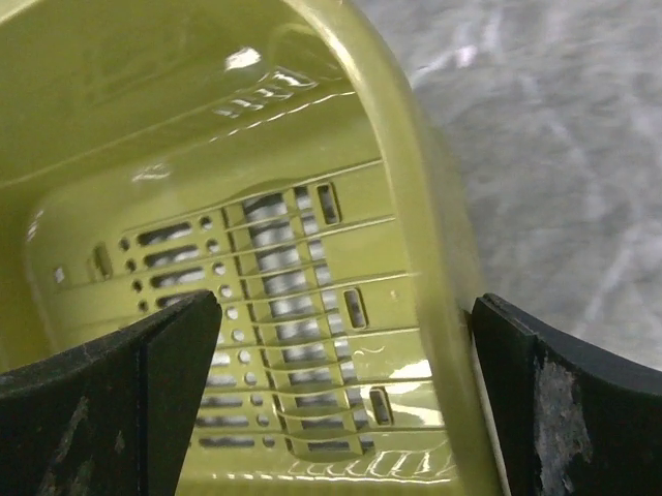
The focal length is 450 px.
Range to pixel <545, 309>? 24.5 centimetres
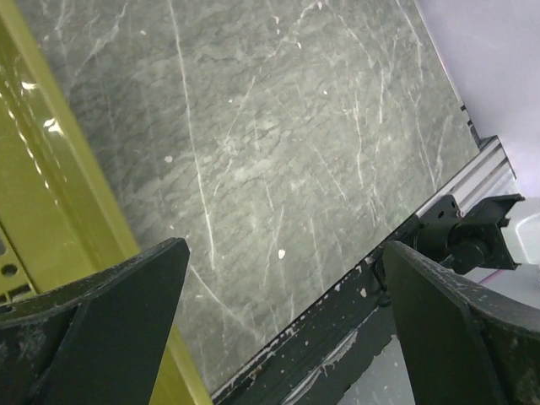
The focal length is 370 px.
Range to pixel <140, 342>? 11.5 centimetres
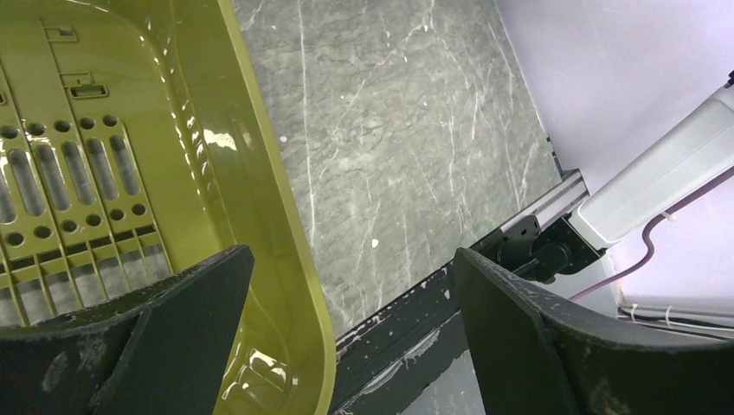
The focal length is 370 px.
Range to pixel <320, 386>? 22.1 centimetres
